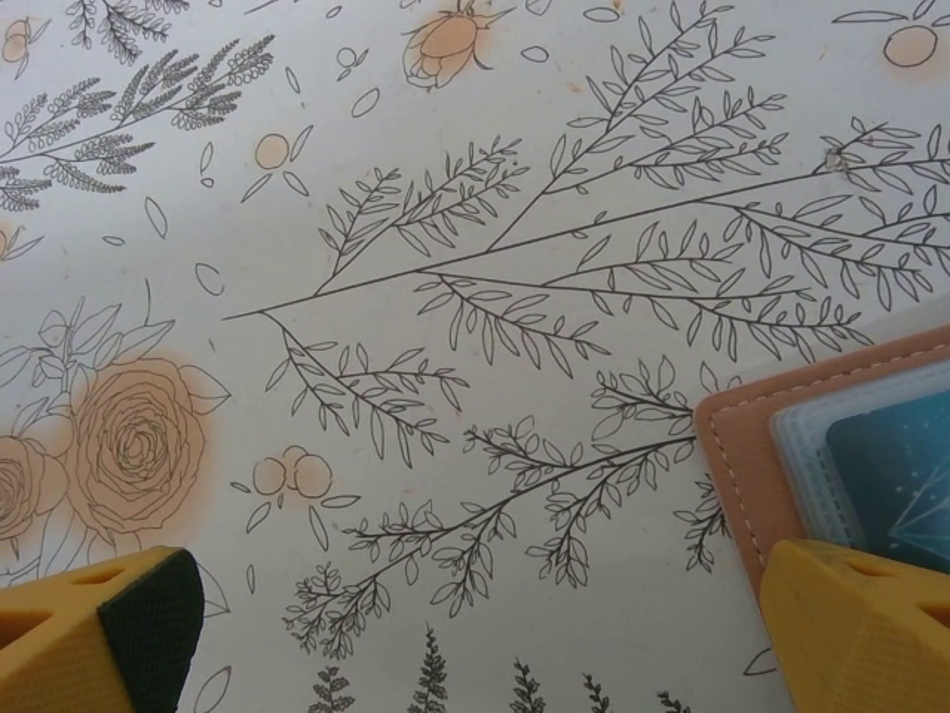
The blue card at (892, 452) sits 0.069 meters from the gripper's fingertips.
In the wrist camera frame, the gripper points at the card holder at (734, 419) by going up.
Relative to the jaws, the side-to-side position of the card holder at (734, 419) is 0.045 meters to the right.
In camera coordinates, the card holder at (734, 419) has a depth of 0.104 meters.
